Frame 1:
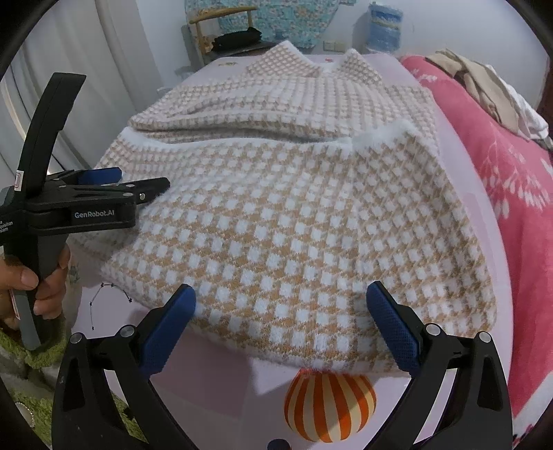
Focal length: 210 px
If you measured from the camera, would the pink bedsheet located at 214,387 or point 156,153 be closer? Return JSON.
{"result": "pink bedsheet located at 214,387"}
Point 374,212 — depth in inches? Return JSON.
{"result_in": 5.9}
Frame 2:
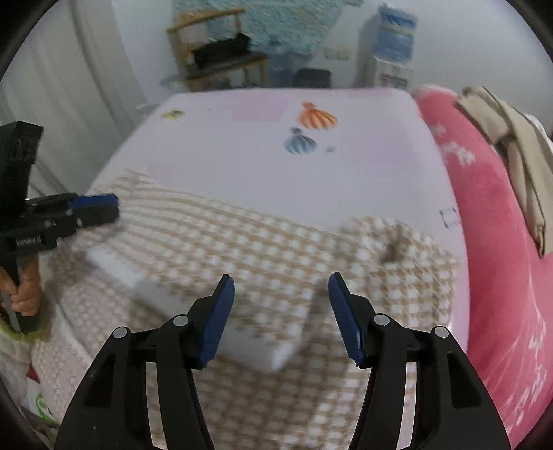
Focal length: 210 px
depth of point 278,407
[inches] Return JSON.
{"result_in": 3.9}
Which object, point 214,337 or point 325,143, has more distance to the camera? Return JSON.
{"result": "point 325,143"}
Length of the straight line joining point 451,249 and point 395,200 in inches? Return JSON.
{"result_in": 3.1}
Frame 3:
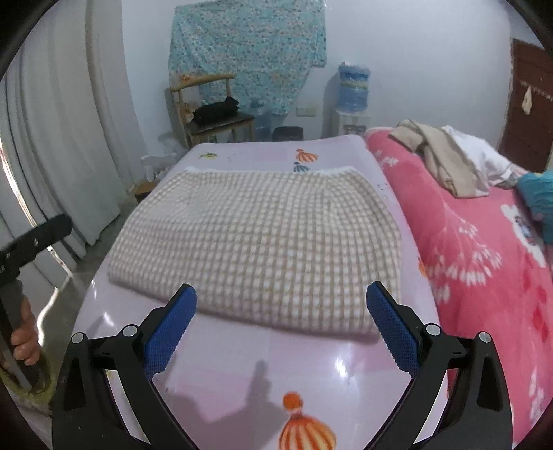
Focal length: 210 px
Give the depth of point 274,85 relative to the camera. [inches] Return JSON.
{"result_in": 57.8}
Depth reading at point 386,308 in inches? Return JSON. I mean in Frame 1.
{"result_in": 3.4}
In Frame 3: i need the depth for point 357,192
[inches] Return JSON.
{"result_in": 13.6}
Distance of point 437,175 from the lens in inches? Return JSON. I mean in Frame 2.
{"result_in": 8.0}
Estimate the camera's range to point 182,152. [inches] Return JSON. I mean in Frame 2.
{"result_in": 11.2}
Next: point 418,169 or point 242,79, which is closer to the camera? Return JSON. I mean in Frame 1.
{"result": "point 418,169"}
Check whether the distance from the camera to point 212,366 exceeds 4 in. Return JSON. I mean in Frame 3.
{"result": true}
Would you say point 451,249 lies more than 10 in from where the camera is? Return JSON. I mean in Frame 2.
{"result": false}
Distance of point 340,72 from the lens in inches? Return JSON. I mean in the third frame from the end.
{"result_in": 11.4}
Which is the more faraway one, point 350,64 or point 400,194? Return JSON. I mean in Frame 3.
{"result": "point 350,64"}
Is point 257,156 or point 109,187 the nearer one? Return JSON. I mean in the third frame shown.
{"result": "point 257,156"}
